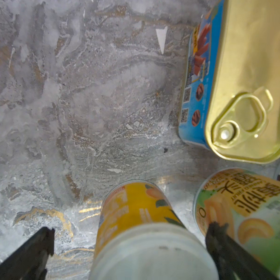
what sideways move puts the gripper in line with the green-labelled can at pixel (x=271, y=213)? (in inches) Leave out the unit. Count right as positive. 3.2
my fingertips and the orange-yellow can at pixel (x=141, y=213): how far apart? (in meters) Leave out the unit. 0.018
